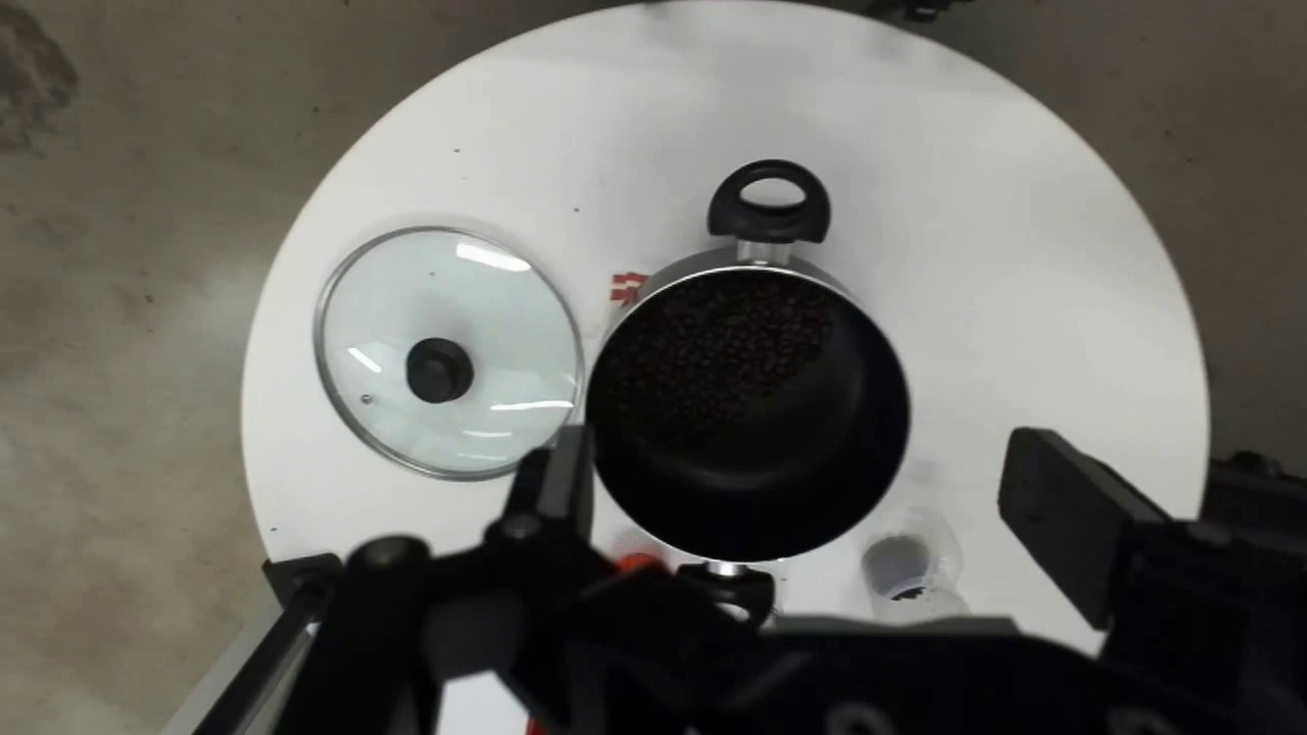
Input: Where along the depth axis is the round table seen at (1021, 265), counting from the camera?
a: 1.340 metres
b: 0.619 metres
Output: b
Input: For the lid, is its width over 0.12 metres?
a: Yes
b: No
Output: a
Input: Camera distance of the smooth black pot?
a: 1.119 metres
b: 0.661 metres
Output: b
